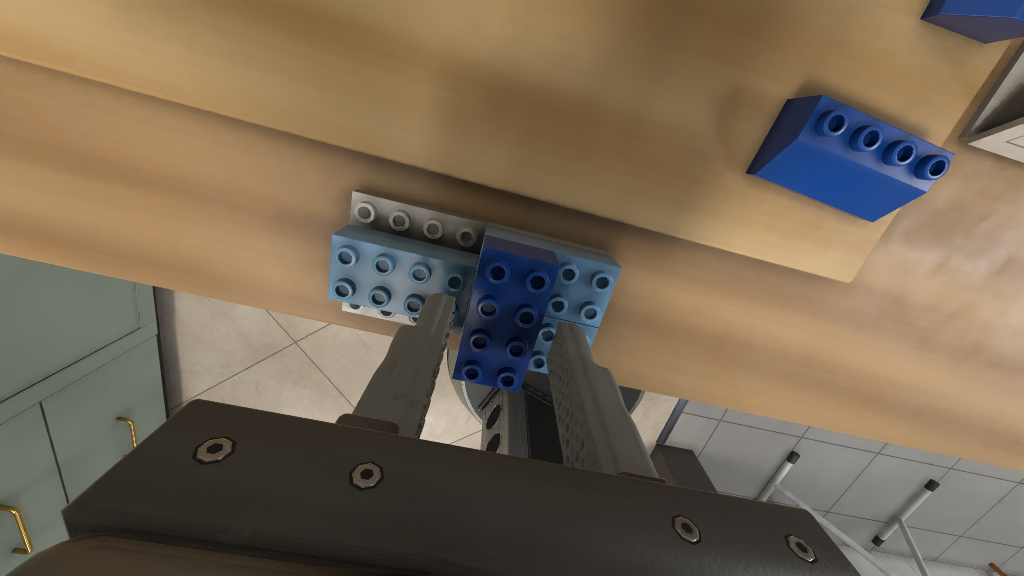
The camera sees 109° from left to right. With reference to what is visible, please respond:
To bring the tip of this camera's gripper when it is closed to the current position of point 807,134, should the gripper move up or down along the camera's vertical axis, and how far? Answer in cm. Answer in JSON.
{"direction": "up", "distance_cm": 7.6}

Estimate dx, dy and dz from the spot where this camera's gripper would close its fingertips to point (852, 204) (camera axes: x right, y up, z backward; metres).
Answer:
(0.154, 0.054, -0.010)

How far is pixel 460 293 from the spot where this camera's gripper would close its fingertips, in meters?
0.03

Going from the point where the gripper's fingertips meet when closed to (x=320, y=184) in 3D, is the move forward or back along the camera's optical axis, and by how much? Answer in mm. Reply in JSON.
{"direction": "forward", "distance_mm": 23}

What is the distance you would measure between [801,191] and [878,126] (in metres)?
0.03

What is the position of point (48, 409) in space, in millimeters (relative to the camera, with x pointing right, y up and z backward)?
(-1010, -265, -802)

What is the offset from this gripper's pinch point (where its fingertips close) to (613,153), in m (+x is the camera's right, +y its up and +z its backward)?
(0.048, 0.076, -0.009)

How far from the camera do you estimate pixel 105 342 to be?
0.90 m

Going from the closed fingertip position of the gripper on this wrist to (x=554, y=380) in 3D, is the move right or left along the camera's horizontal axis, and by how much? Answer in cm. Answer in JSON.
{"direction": "right", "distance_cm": 1.9}

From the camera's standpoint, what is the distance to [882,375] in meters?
0.22

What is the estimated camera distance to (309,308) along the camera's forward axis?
0.656 ft

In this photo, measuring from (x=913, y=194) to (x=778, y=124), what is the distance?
0.06 metres

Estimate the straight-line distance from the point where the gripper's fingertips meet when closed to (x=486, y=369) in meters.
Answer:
0.02

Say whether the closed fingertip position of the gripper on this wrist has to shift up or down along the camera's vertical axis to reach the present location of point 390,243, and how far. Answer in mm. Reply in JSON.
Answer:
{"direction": "up", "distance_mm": 37}

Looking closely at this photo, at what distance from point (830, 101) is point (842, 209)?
5.3 cm

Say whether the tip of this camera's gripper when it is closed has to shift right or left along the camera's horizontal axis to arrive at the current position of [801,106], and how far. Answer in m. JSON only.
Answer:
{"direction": "right", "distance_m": 0.118}

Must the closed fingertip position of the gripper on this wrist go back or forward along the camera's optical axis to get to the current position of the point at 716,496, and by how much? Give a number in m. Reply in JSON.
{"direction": "back", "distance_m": 0.085}

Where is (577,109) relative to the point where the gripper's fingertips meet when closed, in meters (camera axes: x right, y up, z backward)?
(0.031, 0.092, -0.002)

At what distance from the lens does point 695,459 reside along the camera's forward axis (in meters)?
1.33

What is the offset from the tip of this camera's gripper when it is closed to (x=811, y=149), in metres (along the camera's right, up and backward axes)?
(0.121, 0.071, 0.007)
